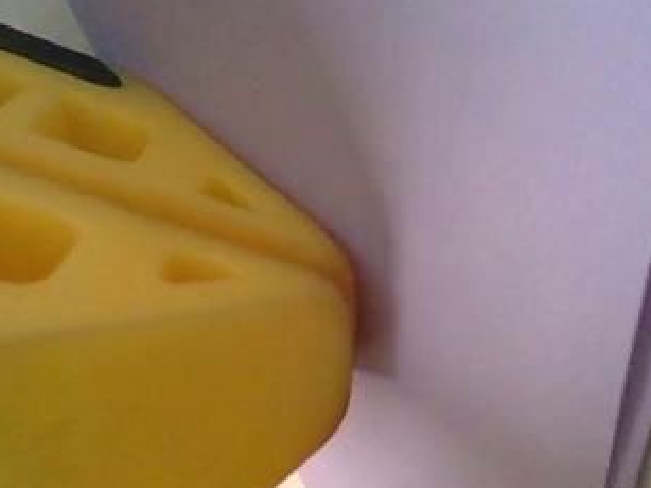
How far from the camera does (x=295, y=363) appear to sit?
69mm

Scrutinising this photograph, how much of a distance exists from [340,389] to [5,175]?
1.30 inches

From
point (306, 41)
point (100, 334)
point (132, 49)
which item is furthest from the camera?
point (132, 49)

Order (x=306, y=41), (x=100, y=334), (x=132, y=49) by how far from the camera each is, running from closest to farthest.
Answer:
(x=100, y=334) < (x=306, y=41) < (x=132, y=49)

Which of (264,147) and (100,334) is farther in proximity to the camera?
(264,147)

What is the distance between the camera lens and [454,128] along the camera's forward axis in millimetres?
68

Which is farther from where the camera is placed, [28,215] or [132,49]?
[132,49]

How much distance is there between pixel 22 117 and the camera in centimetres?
7.8

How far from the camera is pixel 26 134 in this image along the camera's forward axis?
0.076m

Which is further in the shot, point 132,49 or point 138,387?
point 132,49

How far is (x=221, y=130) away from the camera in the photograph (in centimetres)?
9.2

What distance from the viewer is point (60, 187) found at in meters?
0.070

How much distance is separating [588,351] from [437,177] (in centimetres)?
1.9

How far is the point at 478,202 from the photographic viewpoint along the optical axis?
68 mm

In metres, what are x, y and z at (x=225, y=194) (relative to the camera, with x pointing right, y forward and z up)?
(-0.009, 0.081, 0.005)

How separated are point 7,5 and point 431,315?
0.283ft

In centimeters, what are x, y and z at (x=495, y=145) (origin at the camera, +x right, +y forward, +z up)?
(1.3, 6.5, 0.8)

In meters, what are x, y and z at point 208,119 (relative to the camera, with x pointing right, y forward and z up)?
(-0.012, 0.093, 0.013)

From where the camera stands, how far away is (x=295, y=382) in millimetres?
70

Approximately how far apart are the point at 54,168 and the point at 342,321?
2.8 centimetres

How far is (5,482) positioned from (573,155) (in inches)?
1.78

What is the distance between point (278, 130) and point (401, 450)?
3.4cm

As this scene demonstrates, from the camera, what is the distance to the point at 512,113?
6.4cm
